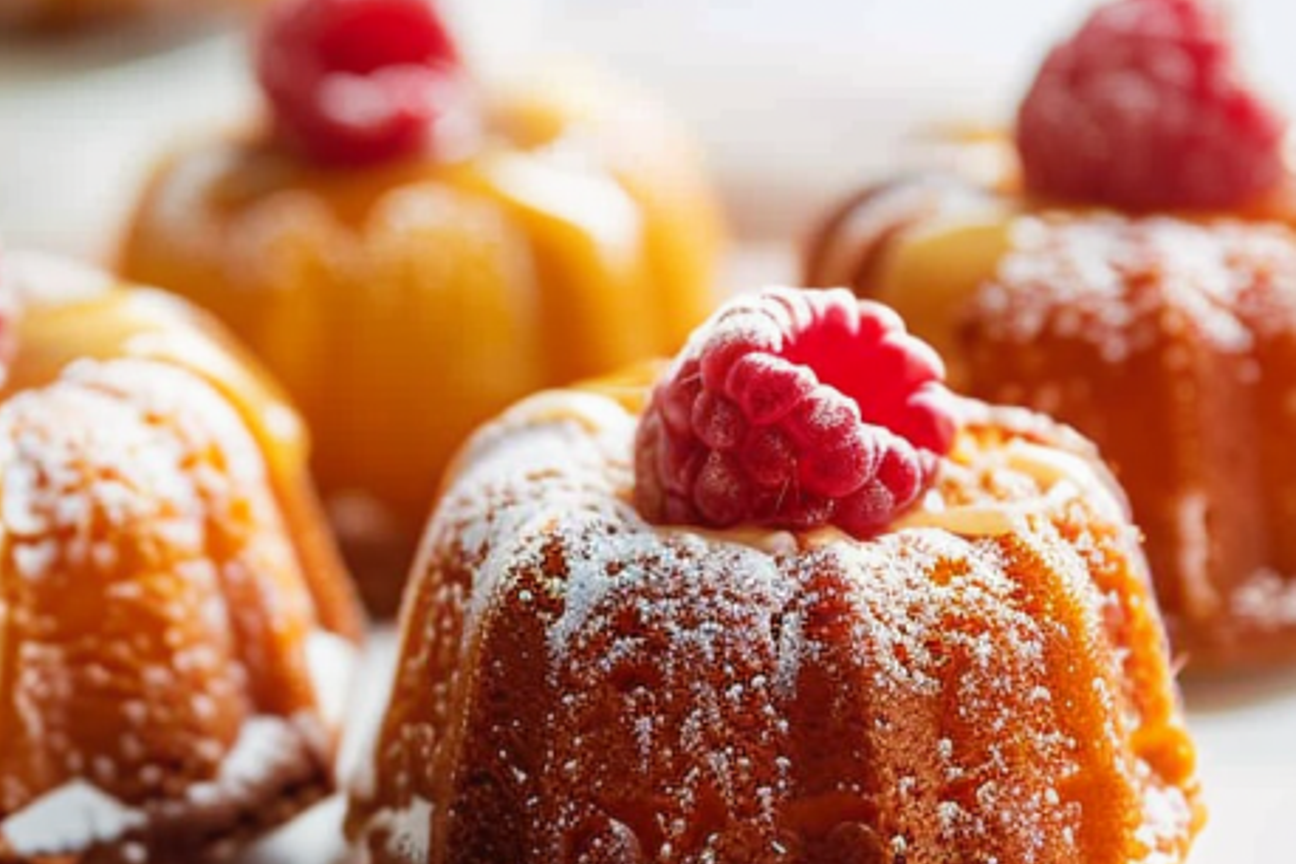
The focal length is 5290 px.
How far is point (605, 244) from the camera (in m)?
0.51
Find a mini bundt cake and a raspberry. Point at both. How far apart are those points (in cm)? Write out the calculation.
Mini bundt cake: at (780, 681), depth ~ 43.5 cm
Raspberry: at (794, 416), depth ~ 43.5 cm
Offset across the image ~ 2.2 cm
Depth offset = 43.5 - 43.5 = 0.0 cm
Straight-line distance = sqrt(offset across the image**2 + depth offset**2) = sqrt(2.2**2 + 0.0**2) = 2.2 cm
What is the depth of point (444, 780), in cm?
44.8
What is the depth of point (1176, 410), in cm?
47.5
